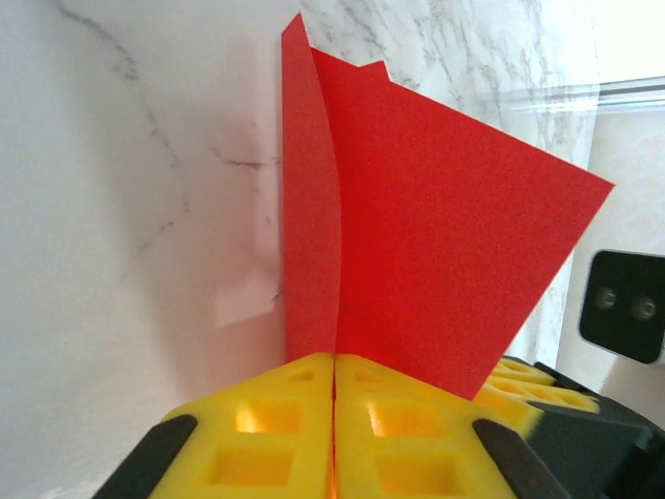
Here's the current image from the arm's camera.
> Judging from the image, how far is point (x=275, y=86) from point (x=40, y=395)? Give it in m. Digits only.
0.090
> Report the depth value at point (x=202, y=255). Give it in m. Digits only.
0.101
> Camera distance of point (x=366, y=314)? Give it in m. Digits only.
0.110
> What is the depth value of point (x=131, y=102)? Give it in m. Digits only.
0.083
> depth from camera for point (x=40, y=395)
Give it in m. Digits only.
0.076
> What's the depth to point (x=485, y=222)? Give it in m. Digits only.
0.095
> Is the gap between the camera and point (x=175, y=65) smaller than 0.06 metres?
nope
